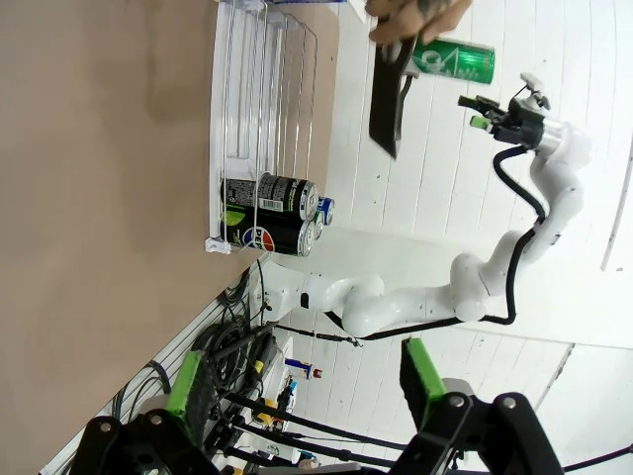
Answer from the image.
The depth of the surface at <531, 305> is 2.0 m.
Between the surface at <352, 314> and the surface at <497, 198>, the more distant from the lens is the surface at <497, 198>.
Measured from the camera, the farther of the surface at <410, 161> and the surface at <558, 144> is the surface at <410, 161>.
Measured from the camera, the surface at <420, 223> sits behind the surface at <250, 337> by 1.0 m.
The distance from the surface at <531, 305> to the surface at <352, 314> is 1.7 m.
